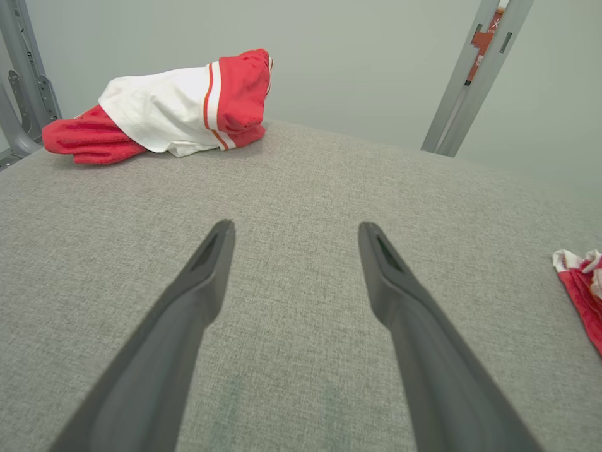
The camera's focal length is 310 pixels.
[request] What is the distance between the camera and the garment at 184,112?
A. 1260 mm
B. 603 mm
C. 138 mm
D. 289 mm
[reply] D.
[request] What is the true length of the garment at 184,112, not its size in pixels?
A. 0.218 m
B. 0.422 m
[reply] A.
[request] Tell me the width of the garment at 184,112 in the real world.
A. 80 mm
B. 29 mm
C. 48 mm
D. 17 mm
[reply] A.
